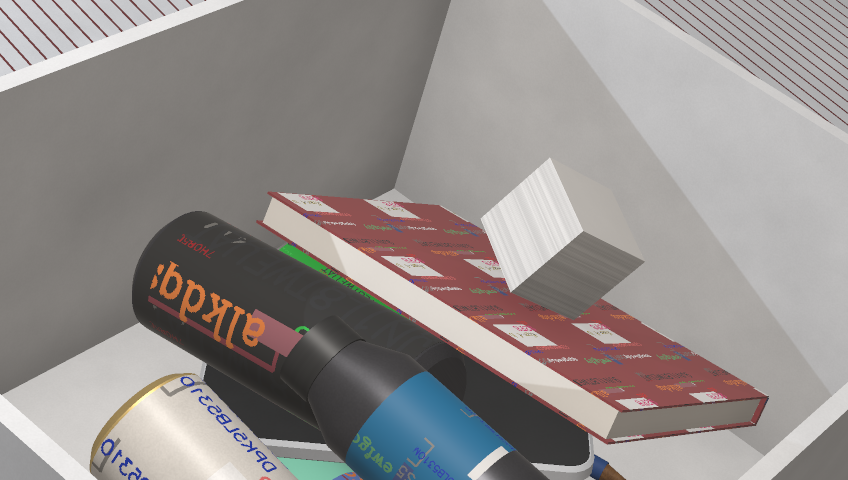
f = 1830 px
Question: Which lies at a shorter distance from the camera: pixel (x=265, y=174) or the book at (x=510, y=330)?
Answer: the book at (x=510, y=330)

Question: Do you think the cube at (x=561, y=240) or pixel (x=557, y=47) is closer to the camera?
Answer: the cube at (x=561, y=240)

Question: How much distance separates the camera from the bottle at (x=393, y=413)?
Answer: approx. 61.4 centimeters

Question: I need to know which of pixel (x=32, y=109) and pixel (x=186, y=367) is farther from the camera.
Answer: pixel (x=186, y=367)

Question: Depth of pixel (x=626, y=341) from the viewer?
Answer: approx. 72.6 centimeters

Question: Can you tell if pixel (x=677, y=362) is more than 110 centimeters away from the camera? True or false?
Answer: false

